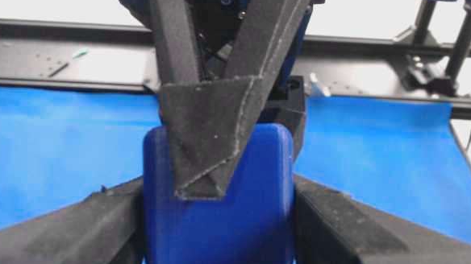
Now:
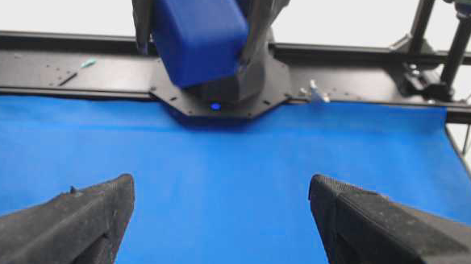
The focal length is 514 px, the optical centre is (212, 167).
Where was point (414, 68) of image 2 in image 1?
[417, 61]
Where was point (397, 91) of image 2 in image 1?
[399, 85]
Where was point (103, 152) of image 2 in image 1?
[94, 147]
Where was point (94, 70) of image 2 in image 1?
[87, 60]
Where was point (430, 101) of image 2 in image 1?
[433, 96]
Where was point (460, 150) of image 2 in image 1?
[463, 146]
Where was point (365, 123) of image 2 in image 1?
[367, 119]
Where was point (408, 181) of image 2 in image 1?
[410, 180]
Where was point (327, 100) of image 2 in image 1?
[327, 94]
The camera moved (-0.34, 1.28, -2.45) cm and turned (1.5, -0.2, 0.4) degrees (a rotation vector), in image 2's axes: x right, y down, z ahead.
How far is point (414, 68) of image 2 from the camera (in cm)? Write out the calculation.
Match in image 1: (417, 61)
Lens distortion: small
With the camera's turn undone = (417, 61) rotated by (-1.5, 0.2, -0.4) degrees = (417, 73)
Parallax in y = 73 - 68 = 5 px, too small to triangulate
Estimated depth ≈ 84.2 cm
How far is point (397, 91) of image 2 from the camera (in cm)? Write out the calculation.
Match in image 1: (399, 85)
Lens distortion: small
With the camera's turn undone = (399, 85) rotated by (-1.5, 0.2, -0.4) degrees = (400, 97)
Parallax in y = 97 - 91 = 6 px, too small to triangulate
Estimated depth ≈ 79.7 cm
